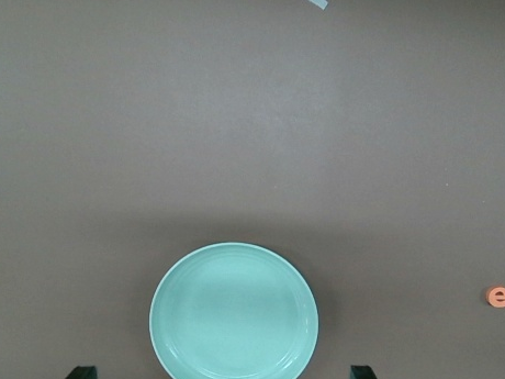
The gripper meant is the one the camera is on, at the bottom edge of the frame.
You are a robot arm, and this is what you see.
Moving straight along its axis, the tool tip reaches the level of the green plate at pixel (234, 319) after 34.7 cm.
